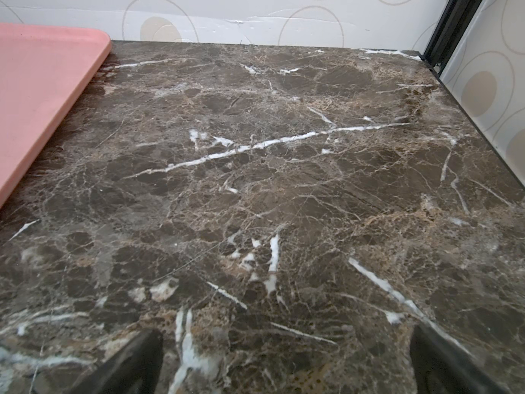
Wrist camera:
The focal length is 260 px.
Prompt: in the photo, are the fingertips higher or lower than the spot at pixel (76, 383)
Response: In the photo, the fingertips appear higher than the spot at pixel (76, 383).

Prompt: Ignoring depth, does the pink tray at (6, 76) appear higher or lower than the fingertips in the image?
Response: In the image, the pink tray at (6, 76) appears higher than the fingertips.

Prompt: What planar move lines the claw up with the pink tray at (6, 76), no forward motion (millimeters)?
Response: It needs 282mm left and 71mm up.

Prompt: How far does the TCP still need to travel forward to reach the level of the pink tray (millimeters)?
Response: About 224mm along the axis.

